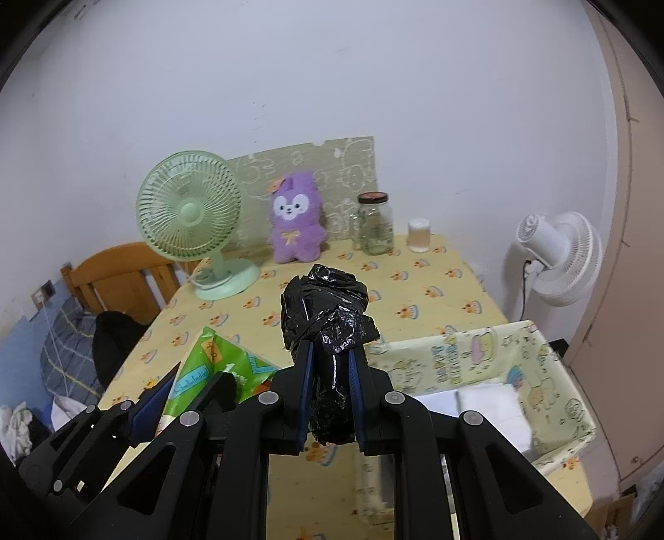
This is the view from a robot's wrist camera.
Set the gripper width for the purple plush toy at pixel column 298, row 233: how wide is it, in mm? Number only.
120
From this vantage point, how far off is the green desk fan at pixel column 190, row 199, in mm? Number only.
383
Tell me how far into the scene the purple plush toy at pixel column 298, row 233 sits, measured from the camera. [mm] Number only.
585
